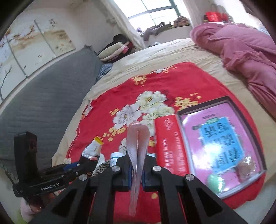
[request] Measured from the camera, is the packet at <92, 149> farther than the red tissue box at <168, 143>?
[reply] no
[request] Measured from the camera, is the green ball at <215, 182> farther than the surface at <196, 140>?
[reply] no
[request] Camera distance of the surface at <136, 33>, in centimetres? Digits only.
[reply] 180.8
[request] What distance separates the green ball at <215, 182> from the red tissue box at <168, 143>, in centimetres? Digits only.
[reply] 15.7
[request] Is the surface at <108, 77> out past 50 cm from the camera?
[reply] yes
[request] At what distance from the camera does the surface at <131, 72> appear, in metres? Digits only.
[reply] 0.897
